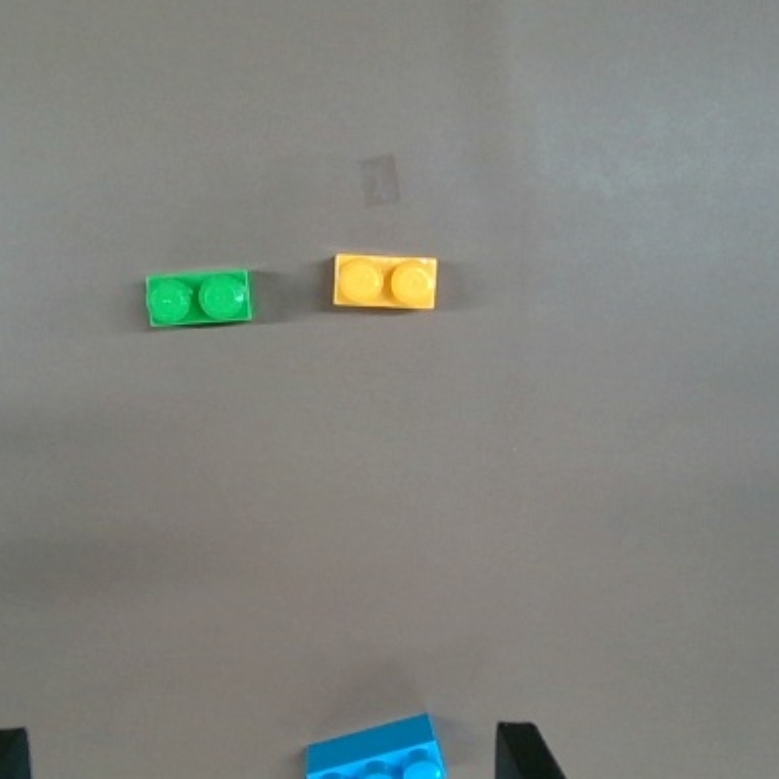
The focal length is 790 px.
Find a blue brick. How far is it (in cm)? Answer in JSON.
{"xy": [366, 767], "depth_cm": 54.0}
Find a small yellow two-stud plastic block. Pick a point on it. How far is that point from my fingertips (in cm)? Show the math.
Where the fingertips would meet: pixel (267, 740), depth ≈ 16.4 cm
Small yellow two-stud plastic block: pixel (366, 280), depth ≈ 47.4 cm
Ahead = object depth − fingertip depth = 47.4 − 16.4 = 31.0 cm
Right of the fingertips ≈ 4.0 cm
Down from the fingertips ≈ -16.0 cm
Total distance = √(ahead² + right² + down²) = √(31.0² + 4.0² + (-16.0)²) = 35.1 cm
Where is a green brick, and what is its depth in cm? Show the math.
Location: (195, 297)
Edges: (146, 302), (249, 294)
Size in the image = √((249 − 146)² + (302 − 294)²) = 103 px
Real size ≈ 6.2 cm
Distance = focal length × real size ÷ size in the image = 790 × 6.2 ÷ 103 = 47.6 cm
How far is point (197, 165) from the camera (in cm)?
50.2
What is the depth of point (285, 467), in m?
0.54
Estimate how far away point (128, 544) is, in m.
0.55
